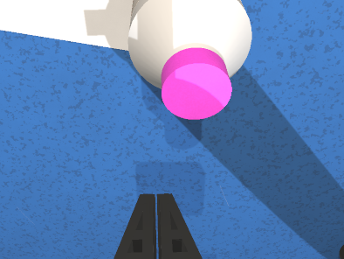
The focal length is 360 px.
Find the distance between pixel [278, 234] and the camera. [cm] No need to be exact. 49
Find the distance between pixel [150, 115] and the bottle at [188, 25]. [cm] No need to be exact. 19
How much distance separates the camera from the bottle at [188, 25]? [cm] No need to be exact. 16
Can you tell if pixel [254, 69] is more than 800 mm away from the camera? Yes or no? No.
